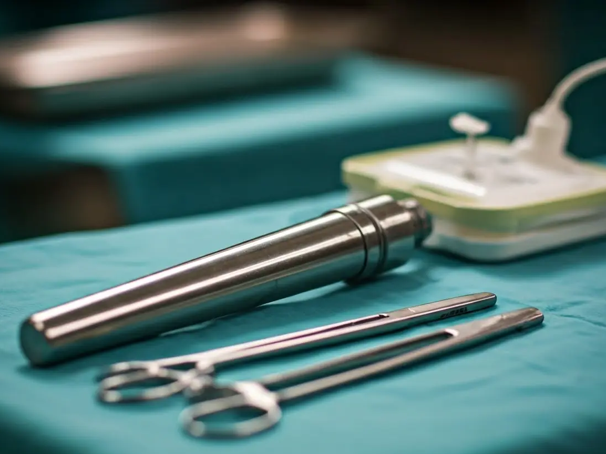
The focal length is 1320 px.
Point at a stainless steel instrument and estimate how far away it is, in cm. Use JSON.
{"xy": [232, 280], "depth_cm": 56.1}
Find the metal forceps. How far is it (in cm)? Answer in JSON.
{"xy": [270, 346], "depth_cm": 52.4}
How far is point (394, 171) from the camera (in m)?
0.69
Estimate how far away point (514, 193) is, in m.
0.66
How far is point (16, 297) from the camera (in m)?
0.60
